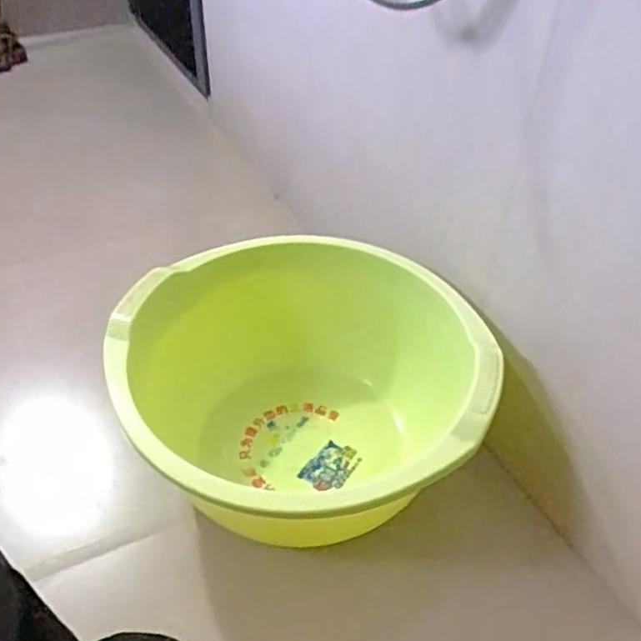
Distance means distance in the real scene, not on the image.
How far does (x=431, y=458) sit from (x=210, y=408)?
1.215 ft

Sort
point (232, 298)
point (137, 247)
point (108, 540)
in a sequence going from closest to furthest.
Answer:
point (108, 540), point (232, 298), point (137, 247)

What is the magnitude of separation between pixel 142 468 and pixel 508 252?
50.5cm

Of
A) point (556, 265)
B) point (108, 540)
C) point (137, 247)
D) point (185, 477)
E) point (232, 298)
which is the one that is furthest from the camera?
point (137, 247)

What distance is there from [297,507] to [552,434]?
30.9 cm

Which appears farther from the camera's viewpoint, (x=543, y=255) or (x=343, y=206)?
(x=343, y=206)

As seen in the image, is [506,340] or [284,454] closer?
[506,340]

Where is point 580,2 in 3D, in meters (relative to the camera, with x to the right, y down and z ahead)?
(0.204, -0.250, 0.497)

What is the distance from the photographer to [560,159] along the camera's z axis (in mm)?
570

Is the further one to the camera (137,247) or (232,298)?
(137,247)

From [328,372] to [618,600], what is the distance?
43.0cm

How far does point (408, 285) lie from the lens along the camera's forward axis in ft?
2.832

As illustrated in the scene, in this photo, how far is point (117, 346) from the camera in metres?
0.683

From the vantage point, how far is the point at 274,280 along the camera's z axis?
33.34 inches

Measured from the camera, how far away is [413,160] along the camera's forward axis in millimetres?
1258

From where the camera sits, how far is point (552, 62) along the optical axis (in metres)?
0.555

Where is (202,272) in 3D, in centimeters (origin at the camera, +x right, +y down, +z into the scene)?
(-15.2, -6.1, 81.2)

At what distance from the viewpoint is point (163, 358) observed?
83.0 cm

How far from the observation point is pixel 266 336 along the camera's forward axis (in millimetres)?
865

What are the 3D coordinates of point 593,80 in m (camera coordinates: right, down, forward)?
(0.221, -0.195, 0.515)

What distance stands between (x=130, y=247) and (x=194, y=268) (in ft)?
1.856

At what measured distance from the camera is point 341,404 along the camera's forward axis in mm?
884

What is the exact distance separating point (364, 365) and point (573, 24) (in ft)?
1.648
